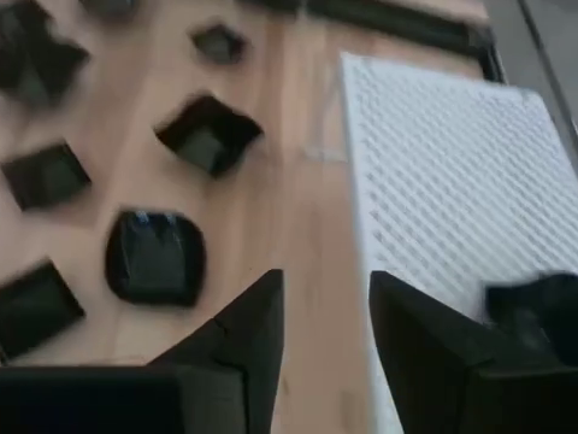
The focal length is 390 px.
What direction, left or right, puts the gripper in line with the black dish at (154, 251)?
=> left
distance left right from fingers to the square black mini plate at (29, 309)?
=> 219 mm to the left
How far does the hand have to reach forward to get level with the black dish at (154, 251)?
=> about 216 mm
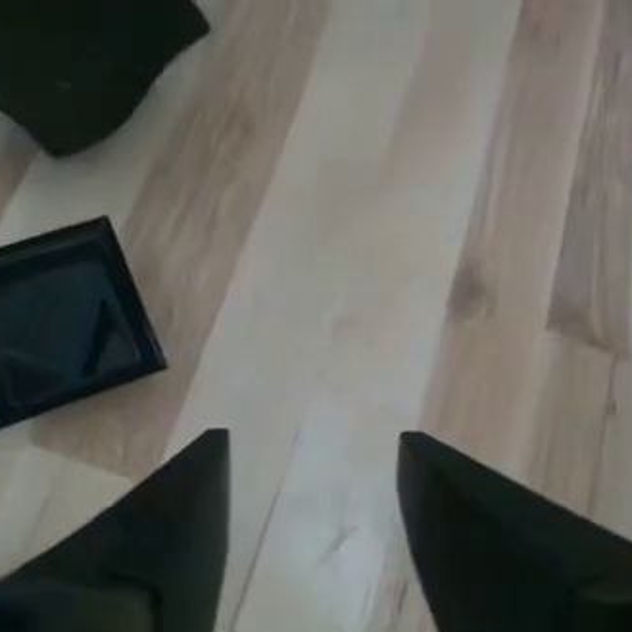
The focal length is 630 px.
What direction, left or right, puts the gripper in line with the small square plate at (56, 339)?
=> left
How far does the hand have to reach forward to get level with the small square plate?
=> about 114 mm
